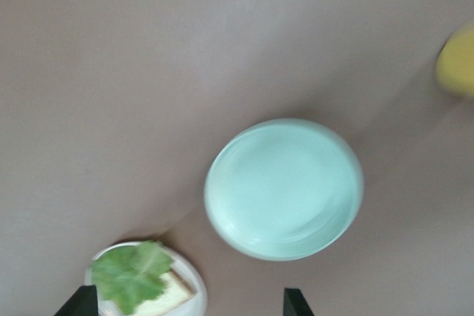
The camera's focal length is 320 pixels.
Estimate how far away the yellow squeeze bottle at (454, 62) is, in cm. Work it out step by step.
Actual size ≈ 6.6 cm
Endpoints: (454, 32), (454, 93)
Size in pixels = 93 − 32 = 61 px
Depth = focal length × actual size / size in pixels = 320 × 6.6 / 61 = 34.6 cm
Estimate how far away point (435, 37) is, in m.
0.346
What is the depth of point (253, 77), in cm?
38.8
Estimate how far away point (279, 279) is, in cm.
50.0
